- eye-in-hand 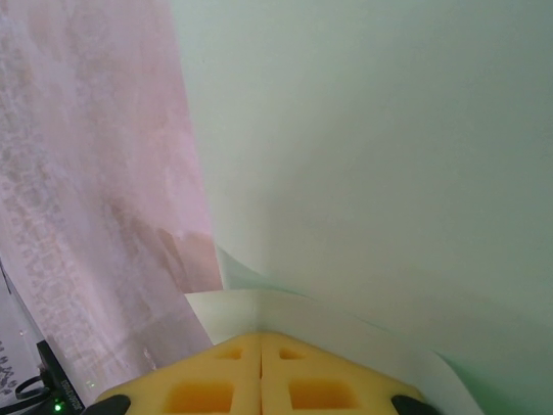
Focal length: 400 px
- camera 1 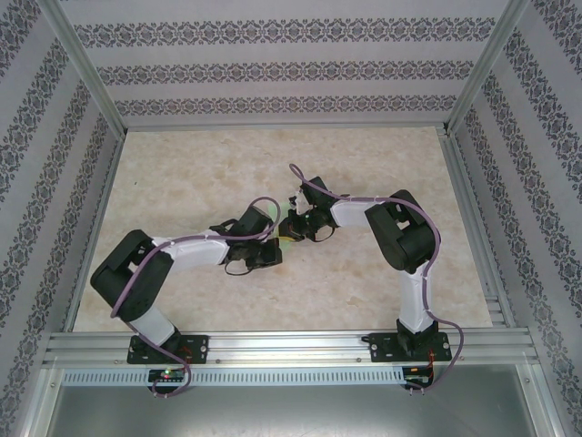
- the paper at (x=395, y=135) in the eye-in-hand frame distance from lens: 2 in.
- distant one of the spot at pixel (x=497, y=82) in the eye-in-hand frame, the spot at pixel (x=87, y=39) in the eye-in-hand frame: The spot at pixel (x=87, y=39) in the eye-in-hand frame.
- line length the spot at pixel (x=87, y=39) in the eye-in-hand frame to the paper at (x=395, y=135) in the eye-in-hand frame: 4 in.
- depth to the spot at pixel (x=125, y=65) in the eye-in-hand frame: 4 in.
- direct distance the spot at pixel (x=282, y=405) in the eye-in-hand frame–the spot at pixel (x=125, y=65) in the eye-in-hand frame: 4 in.
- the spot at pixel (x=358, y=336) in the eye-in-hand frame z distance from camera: 3 in.
